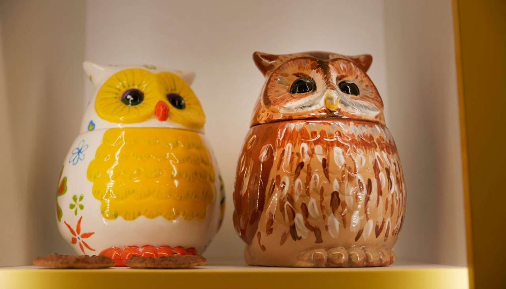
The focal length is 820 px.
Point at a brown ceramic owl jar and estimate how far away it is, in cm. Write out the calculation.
Position in the image: (318, 167)
Endpoints: (314, 51), (323, 265)
Size in pixels = √((323 - 314)² + (265 - 51)²) = 214 px
Actual size ≈ 23.0 cm
Distance from the camera = focal length × actual size / size in pixels = 820 × 23.0 / 214 = 88.1 cm
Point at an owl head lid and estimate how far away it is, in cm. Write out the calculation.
Position in the image: (316, 88)
Endpoints: (263, 86), (377, 91)
Size in pixels = √((377 - 263)² + (91 - 86)²) = 114 px
Actual size ≈ 12.7 cm
Distance from the camera = focal length × actual size / size in pixels = 820 × 12.7 / 114 = 91.4 cm
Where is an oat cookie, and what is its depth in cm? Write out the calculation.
Position in the image: (74, 261)
Endpoints: (33, 260), (113, 262)
Size in pixels = √((113 - 33)² + (262 - 260)²) = 80 px
Actual size ≈ 7.9 cm
Distance from the camera = focal length × actual size / size in pixels = 820 × 7.9 / 80 = 81.0 cm
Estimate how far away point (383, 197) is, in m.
0.871
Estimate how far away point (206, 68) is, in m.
1.166
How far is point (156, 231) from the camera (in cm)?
91.3
